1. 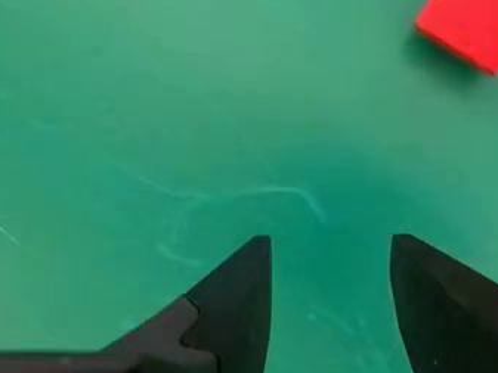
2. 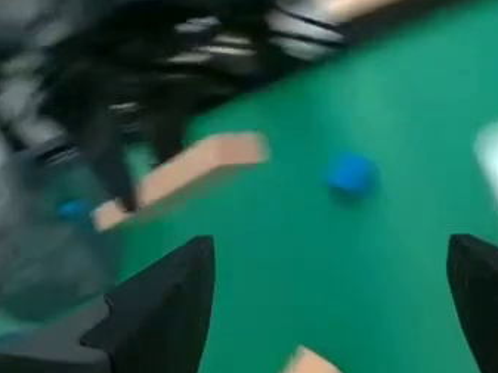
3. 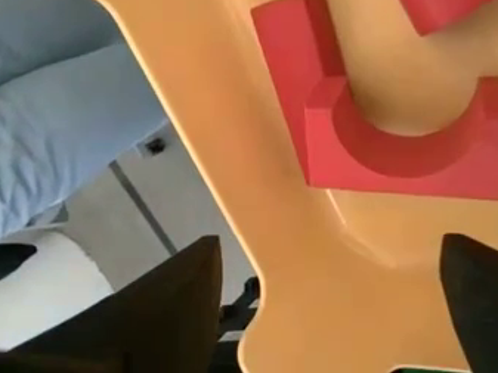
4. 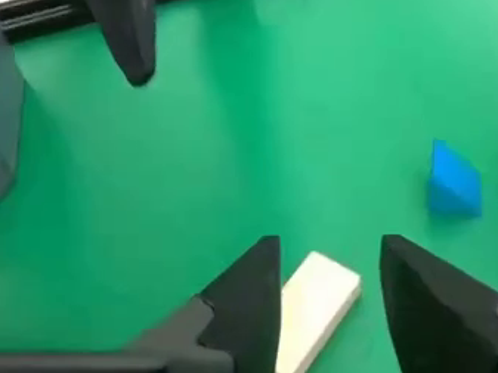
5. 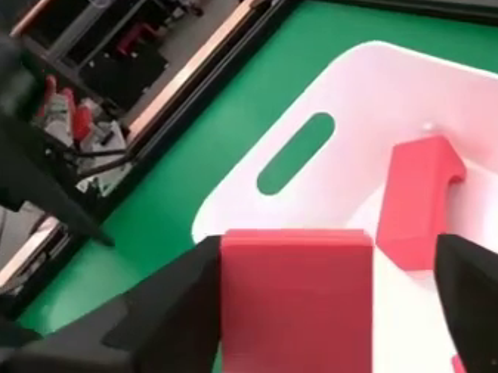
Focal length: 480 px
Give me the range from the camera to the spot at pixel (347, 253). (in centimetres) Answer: In this image, the depth of the spot at pixel (347, 253) is roughly 9.1cm.
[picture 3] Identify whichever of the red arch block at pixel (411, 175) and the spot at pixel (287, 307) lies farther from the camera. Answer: When the red arch block at pixel (411, 175) and the spot at pixel (287, 307) are compared by camera distance, the farther is the spot at pixel (287, 307).
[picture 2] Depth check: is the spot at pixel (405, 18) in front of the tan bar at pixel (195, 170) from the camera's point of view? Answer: No
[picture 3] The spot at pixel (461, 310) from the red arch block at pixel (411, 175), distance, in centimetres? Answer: A straight line from the spot at pixel (461, 310) to the red arch block at pixel (411, 175) would be 7.3cm long.
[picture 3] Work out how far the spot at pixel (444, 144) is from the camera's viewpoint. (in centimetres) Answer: The camera sees the spot at pixel (444, 144) at a depth of 16.2cm.
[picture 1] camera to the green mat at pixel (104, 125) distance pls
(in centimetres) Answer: The z-distance from the camera to the green mat at pixel (104, 125) is 17.5cm.
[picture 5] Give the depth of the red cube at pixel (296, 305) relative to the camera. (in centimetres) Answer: Measured from the camera, the red cube at pixel (296, 305) is 9.4cm away.
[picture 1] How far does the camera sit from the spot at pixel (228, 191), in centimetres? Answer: The depth of the spot at pixel (228, 191) is 16.8cm.
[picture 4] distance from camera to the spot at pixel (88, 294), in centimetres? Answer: The photo places the spot at pixel (88, 294) at a depth of 27.4cm.
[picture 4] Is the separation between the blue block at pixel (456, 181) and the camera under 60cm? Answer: Yes
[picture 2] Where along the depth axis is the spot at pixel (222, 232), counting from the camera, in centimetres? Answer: The distance from the camera to the spot at pixel (222, 232) is 45.5cm.
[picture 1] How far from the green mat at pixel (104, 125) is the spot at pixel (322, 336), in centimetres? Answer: Straight-line distance, the spot at pixel (322, 336) to the green mat at pixel (104, 125): 10.7cm.
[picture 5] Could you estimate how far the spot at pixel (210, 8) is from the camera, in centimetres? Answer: Measured from the camera, the spot at pixel (210, 8) is 371.3cm away.
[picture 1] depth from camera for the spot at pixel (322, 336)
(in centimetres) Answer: Looking through the camera, the spot at pixel (322, 336) is about 16.5cm away.
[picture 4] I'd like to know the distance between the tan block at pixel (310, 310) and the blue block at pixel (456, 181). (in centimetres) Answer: Taking depth into account, the tan block at pixel (310, 310) and the blue block at pixel (456, 181) are 10.6cm apart.
